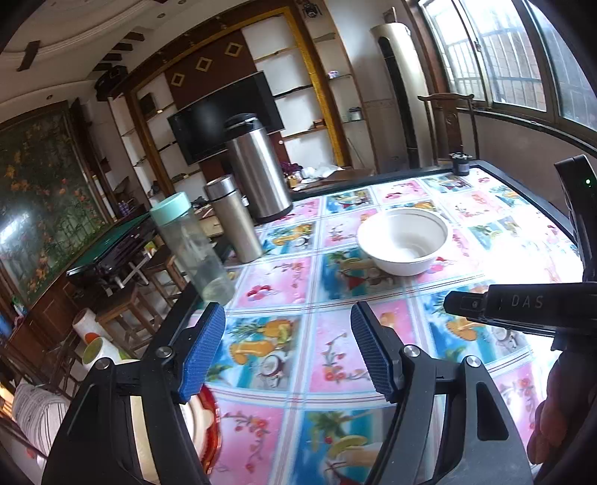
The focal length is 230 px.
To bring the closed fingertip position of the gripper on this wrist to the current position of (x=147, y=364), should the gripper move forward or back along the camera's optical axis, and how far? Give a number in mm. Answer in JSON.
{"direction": "back", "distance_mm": 67}

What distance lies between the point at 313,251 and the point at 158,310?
184.1 cm

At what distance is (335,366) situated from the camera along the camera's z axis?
237 millimetres

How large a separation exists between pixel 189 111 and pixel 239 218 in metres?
2.399

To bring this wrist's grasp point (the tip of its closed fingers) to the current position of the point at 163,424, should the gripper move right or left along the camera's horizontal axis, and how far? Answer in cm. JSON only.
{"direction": "left", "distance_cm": 3.3}

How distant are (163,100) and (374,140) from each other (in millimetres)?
2510

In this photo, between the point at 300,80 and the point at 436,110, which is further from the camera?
the point at 300,80

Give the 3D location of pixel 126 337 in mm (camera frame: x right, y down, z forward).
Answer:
(-1201, 698, 1319)

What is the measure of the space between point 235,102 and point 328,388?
249.2 centimetres

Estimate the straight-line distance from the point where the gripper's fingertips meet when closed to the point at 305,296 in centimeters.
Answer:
23.2

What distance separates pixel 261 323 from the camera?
336 millimetres

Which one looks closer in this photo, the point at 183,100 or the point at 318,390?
the point at 318,390

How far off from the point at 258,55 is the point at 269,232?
7.607 feet

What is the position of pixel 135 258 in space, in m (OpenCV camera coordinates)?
(-1.471, 0.134, 1.889)

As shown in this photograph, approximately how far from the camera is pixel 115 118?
2092mm

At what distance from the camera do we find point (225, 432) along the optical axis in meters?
0.192

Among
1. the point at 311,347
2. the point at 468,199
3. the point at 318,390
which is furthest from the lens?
the point at 468,199

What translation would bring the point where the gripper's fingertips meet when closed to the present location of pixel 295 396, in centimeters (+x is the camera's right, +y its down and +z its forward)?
(1.0, 13.5, 8.8)

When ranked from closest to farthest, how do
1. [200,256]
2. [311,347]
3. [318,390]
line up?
[318,390], [311,347], [200,256]

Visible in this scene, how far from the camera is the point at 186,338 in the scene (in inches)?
3.24

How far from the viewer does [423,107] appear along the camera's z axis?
4.701 ft

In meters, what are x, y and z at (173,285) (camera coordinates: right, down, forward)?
(-0.959, 0.345, 1.771)

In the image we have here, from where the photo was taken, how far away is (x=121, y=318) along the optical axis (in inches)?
52.87

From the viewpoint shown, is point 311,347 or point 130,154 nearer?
point 311,347

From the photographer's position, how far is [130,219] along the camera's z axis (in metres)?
2.745

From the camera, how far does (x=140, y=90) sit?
204.6 cm

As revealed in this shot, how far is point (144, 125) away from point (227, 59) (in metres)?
1.353
